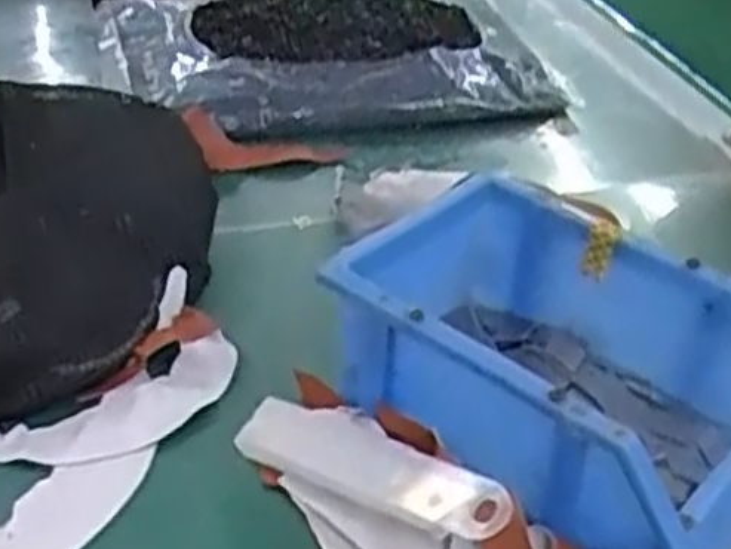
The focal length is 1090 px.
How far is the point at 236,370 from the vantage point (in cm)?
49.0

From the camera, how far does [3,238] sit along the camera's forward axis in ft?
1.589

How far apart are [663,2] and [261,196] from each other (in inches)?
48.71

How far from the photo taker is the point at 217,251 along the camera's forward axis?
1.823ft

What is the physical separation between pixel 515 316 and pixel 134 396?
184 millimetres

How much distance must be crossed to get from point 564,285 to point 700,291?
0.070 metres

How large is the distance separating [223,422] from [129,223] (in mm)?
127

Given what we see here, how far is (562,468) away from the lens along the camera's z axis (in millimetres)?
392

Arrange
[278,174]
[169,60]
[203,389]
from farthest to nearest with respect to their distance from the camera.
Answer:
[169,60]
[278,174]
[203,389]

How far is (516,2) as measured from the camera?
36.30 inches

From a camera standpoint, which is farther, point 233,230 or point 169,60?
point 169,60

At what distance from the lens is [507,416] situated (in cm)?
40.0

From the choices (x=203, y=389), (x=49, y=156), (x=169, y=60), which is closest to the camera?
(x=203, y=389)

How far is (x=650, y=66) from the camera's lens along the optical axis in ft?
2.741

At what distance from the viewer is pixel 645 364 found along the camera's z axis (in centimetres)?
48.5

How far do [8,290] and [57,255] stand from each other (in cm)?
3.3

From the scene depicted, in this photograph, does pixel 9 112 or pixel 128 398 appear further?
pixel 9 112

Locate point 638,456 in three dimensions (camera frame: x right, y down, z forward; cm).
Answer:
(9.0, 6.0, 36.7)

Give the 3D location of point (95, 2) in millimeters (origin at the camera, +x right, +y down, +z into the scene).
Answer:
(-223, -225, 892)

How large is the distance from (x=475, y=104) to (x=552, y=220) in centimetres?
24.5

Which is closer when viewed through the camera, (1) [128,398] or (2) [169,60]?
(1) [128,398]

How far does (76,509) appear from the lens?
0.418 meters

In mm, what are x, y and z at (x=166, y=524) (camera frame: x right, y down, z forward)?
(-76, 95, 420)
